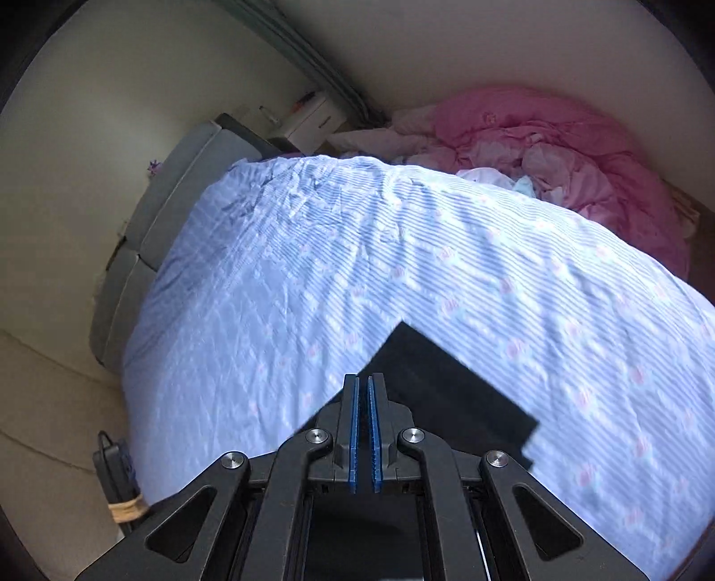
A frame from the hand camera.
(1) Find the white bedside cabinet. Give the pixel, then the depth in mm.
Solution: (x=313, y=121), 1380 mm
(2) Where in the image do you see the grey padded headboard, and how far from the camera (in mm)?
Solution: (x=148, y=233), 1177 mm
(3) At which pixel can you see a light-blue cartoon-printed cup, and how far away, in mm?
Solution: I'd need a view that shows the light-blue cartoon-printed cup, and this one doesn't.
